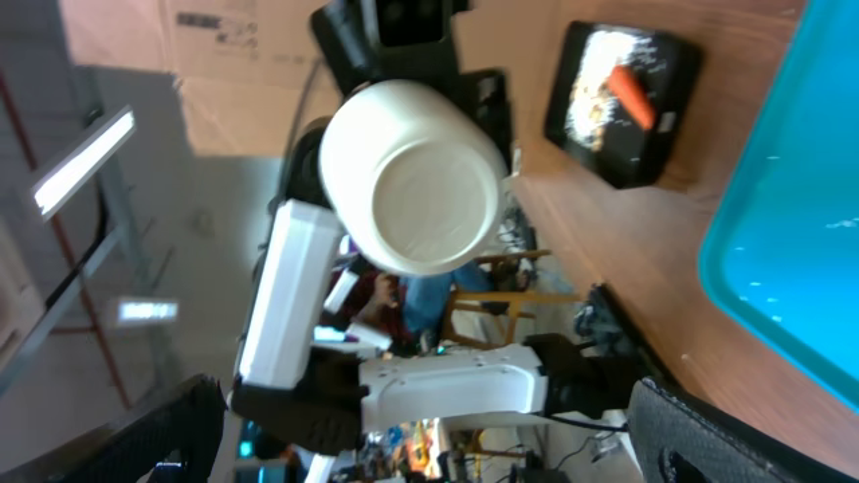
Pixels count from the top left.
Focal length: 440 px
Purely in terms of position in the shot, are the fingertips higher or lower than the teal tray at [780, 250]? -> lower
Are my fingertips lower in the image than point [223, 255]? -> yes
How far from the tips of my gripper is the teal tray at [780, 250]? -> roughly 0.427 meters
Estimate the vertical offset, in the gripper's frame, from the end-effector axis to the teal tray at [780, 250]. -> down: 0.096 meters
